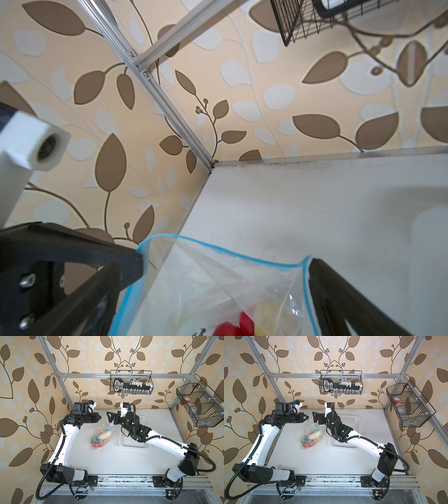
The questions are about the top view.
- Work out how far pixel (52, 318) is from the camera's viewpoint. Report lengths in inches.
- 2.3 in
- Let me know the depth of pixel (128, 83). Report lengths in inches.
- 22.2 in
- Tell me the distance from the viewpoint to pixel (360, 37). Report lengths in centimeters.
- 33.0 cm
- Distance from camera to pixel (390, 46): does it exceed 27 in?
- No
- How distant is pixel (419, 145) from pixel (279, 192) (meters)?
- 0.304 m
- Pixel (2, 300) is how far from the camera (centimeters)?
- 9.9 cm
